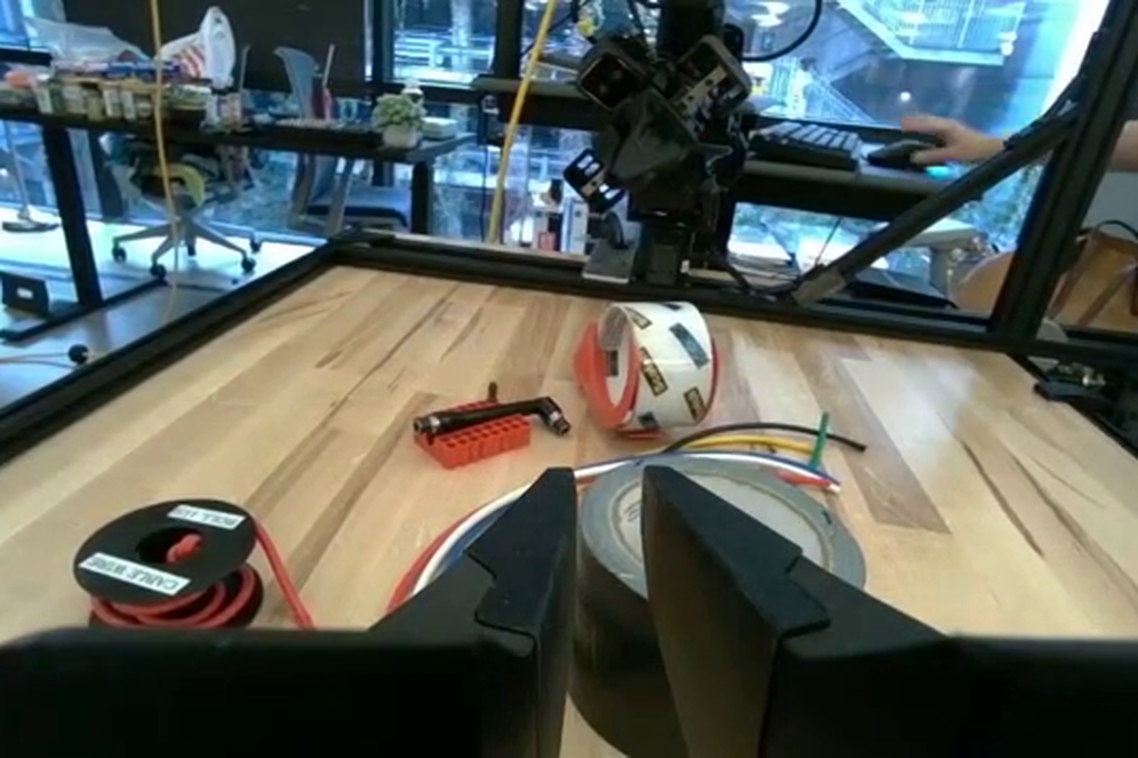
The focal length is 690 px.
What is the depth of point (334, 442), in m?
0.434
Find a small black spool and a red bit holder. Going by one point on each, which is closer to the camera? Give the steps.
Small black spool: pixel (129, 575), depth ~ 26.5 cm
Red bit holder: pixel (484, 440), depth ~ 42.8 cm
Compare the depths: 26.5 < 42.8
Closer to the camera: small black spool
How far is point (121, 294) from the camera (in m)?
2.997
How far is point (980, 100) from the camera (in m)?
2.951
